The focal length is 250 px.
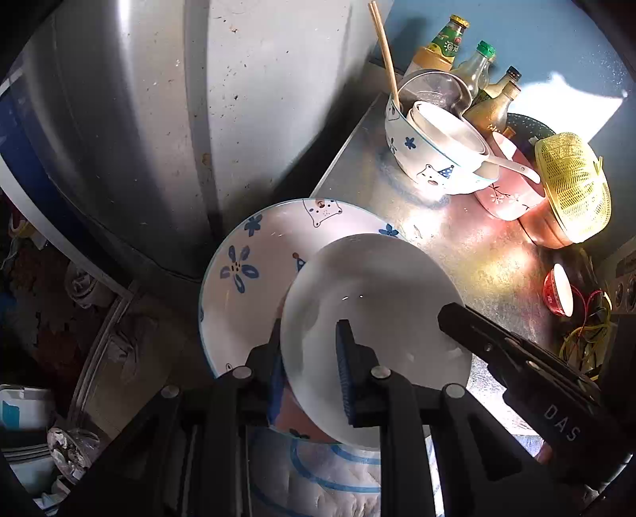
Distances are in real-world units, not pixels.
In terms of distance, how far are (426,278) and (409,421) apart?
0.10 metres

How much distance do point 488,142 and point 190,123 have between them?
43.9cm

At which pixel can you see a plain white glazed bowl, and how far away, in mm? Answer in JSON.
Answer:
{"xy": [374, 318], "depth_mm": 146}

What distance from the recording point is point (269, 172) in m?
0.27

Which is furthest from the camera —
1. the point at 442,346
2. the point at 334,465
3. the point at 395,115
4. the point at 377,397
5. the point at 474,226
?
the point at 474,226

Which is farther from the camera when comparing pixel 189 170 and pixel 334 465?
pixel 334 465

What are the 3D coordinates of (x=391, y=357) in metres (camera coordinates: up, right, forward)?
(-0.056, 0.045, 0.135)

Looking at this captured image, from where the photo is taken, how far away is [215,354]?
0.426 ft

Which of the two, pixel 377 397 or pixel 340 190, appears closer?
pixel 377 397

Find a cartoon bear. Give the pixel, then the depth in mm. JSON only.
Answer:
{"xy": [322, 211], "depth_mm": 207}

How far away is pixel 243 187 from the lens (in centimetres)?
21.8

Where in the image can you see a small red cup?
(557, 290)

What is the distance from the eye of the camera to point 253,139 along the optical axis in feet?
0.60

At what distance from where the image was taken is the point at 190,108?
0.10 meters

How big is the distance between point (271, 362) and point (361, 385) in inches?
1.34

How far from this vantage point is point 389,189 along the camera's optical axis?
1.023 ft

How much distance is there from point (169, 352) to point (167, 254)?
2.801ft

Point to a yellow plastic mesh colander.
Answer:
[572,187]

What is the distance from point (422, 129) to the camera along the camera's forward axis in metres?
0.25

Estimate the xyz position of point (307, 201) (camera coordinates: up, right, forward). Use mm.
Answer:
(52, -8, 196)

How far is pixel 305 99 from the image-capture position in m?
0.23
